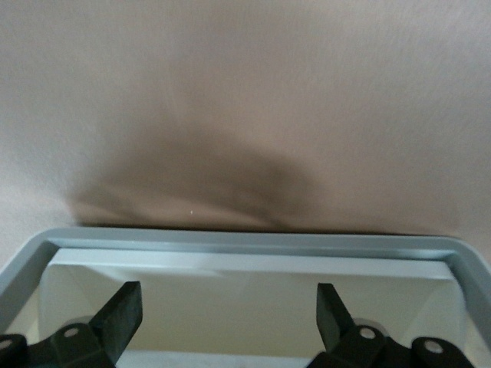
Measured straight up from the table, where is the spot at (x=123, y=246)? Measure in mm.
19
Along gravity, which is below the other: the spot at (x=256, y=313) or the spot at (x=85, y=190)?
spot at (x=85, y=190)
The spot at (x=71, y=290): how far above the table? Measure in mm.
39
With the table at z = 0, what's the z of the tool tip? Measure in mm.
48
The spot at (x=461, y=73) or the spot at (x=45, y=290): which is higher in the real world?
spot at (x=45, y=290)
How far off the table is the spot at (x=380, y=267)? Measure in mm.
21
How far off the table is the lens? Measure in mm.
135
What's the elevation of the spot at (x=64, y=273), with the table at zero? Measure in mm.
35
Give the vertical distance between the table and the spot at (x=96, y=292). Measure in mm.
35
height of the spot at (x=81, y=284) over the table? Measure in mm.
34
